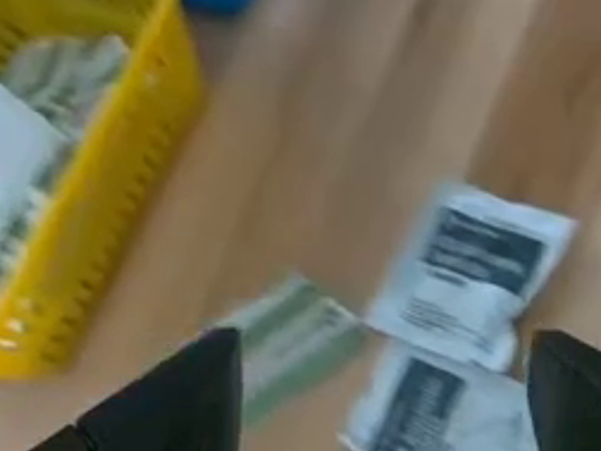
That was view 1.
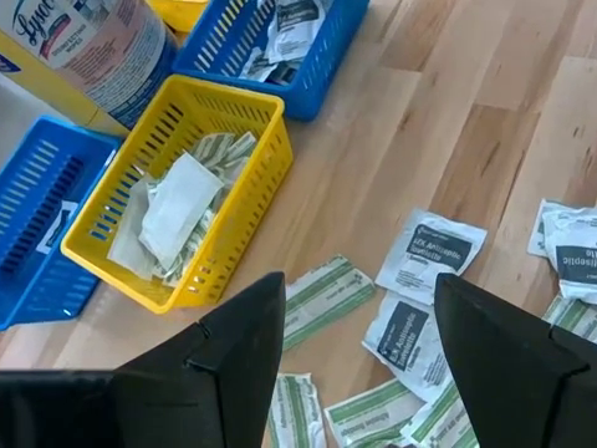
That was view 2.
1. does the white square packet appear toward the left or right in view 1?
right
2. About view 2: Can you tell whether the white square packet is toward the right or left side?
right
